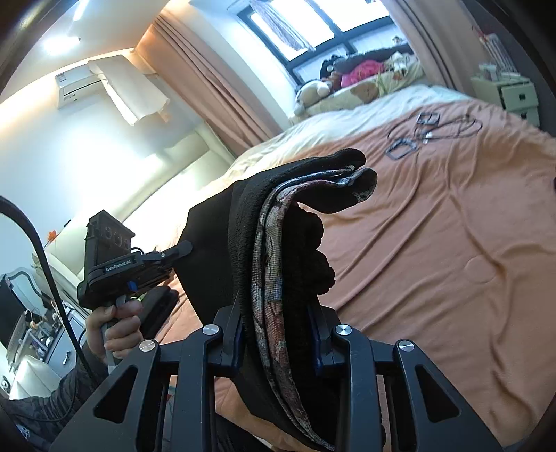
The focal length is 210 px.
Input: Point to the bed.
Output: <452, 226>
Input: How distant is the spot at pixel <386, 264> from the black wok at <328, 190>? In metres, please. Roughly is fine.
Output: The camera can't see the black wok from here.
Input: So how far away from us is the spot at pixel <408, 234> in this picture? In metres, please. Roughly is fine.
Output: The camera is separated from the spot at pixel <408, 234> by 0.27m.
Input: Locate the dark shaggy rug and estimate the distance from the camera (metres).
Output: I can't spot any dark shaggy rug.
